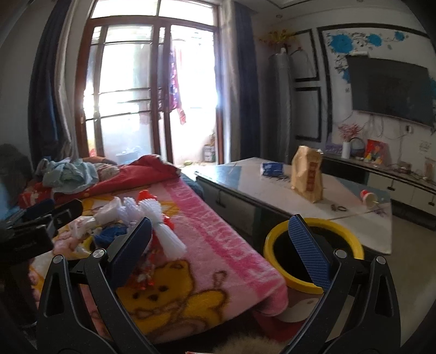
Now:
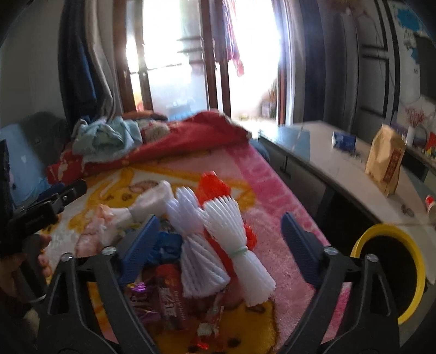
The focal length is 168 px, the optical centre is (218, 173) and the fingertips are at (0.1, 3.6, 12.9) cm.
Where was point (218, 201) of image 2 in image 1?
[146, 200]
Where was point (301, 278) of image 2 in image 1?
[209, 248]
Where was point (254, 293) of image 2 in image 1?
[169, 249]
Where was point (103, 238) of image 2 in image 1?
[77, 233]
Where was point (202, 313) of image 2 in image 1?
[139, 268]
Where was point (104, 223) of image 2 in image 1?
[77, 224]
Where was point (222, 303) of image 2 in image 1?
[153, 262]
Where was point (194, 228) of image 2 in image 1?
[133, 216]
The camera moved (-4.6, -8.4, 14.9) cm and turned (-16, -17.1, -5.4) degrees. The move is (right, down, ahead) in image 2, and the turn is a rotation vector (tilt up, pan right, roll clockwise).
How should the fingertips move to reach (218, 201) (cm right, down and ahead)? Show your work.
Same point in image 1: (146, 200)
Lens distortion: small
Without the rotation = (146, 200) rotated by (16, 17.1, 5.4) degrees = (200, 148)
Disparity in y = 148 - 201 = -53 px
Pixels from centre = 148 - 173 = -25 px
Depth = (focal length * move down - pixels from centre * move ahead) / disparity = (168 * (-8.4) - (-25) * 14.9) / (-53) = (-1411.2 - (-372.5)) / (-53) = -1038.7 / (-53) = 19.6 cm
Right of the camera = (x - centre x) * depth / focal length = (218 - 218) * 19.6 / 168 = 0.0 cm
Down from the camera = (y - centre y) * depth / focal length = (201 - 173) * 19.6 / 168 = 3.3 cm
Offset = (right, down, depth) - fingertips = (0.0, 3.3, 19.6) - (0.1, 3.6, 12.9) = (-0.1, -0.3, 6.7) cm
Would the fingertips close on that exact spot? no
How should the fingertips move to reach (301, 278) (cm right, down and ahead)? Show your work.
Same point in image 1: (209, 248)
Lens distortion: too large to triangulate
Depth by eye ~ 17.6 cm
Right of the camera ~ 11.4 cm
Down from the camera ~ 14.4 cm
Offset = (right, down, depth) - fingertips = (11.4, 14.4, 17.6) - (0.1, 3.6, 12.9) = (11.3, 10.8, 4.7) cm
Would the fingertips close on that exact spot? no
